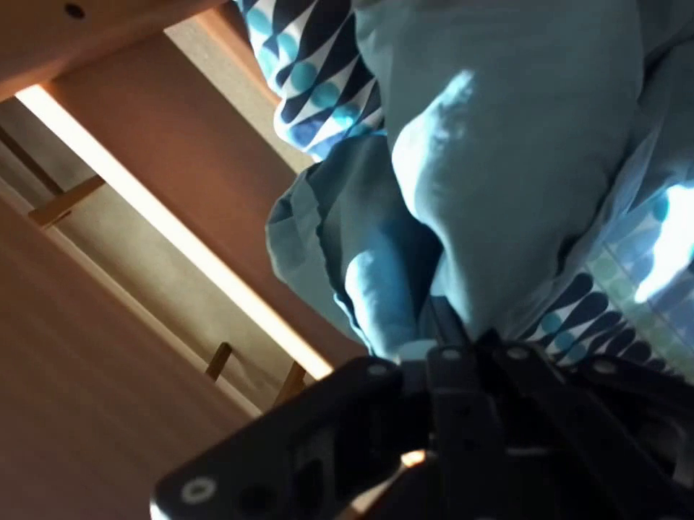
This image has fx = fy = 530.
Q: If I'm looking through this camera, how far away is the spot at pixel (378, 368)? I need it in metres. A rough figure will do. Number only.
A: 0.12
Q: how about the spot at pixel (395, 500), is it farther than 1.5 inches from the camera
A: yes
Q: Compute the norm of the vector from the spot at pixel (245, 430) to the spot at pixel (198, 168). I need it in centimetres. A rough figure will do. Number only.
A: 33
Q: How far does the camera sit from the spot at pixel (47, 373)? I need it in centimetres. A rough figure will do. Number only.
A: 29
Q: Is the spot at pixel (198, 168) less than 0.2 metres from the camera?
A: no
